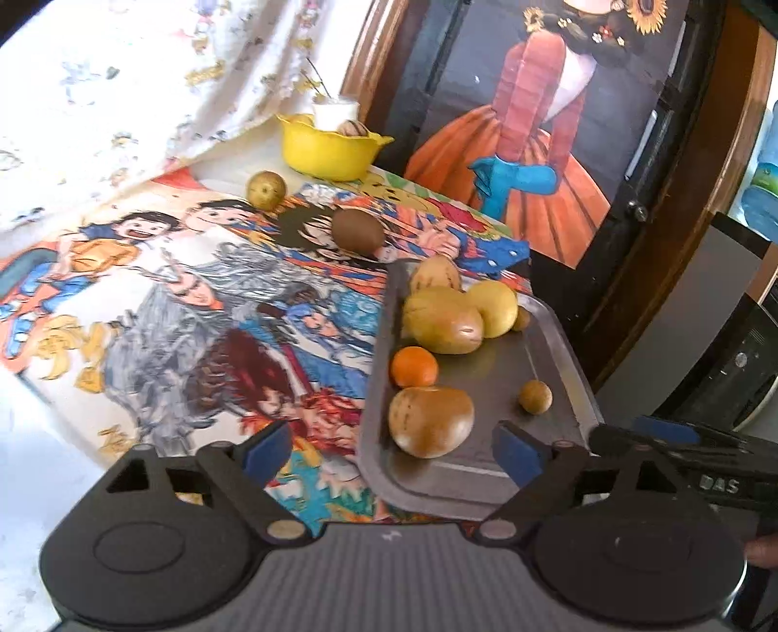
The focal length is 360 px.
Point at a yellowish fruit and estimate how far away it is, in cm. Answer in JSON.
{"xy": [431, 420], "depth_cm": 19.1}
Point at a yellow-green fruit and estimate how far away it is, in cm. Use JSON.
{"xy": [490, 297], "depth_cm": 31.1}
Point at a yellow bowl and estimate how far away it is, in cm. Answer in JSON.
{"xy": [333, 156], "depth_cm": 54.3}
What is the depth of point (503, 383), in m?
0.291
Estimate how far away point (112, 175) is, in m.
0.253
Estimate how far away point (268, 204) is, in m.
0.403
